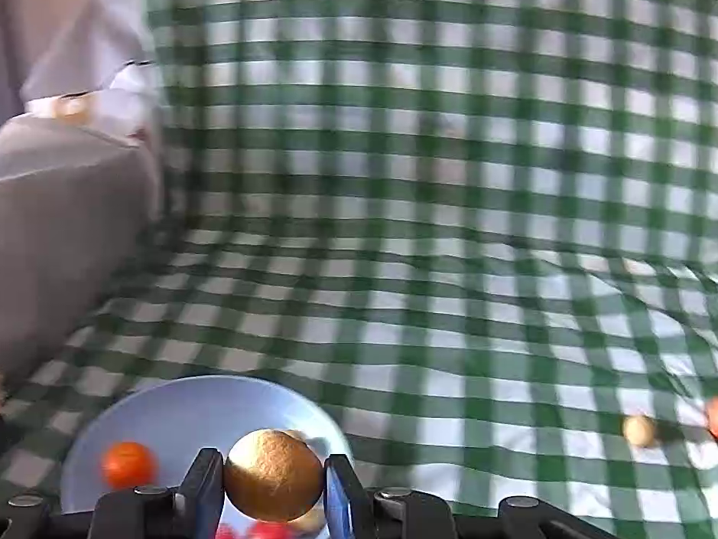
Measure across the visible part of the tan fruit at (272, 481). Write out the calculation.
Physical span ≈ 2.2 cm
Endpoints: (272, 429), (272, 521)
Span in pixels = 521 - 429 = 92 px
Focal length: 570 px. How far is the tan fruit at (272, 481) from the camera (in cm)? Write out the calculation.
Depth = focal length × physical span / span in pixels = 570 × 2.2 / 92 = 13.6 cm
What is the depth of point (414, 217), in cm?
69.1
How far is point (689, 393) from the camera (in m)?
0.428
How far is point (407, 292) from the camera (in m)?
0.587
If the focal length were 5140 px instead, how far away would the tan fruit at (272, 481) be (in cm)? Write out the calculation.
Depth = focal length × physical span / span in pixels = 5140 × 2.2 / 92 = 122.9 cm
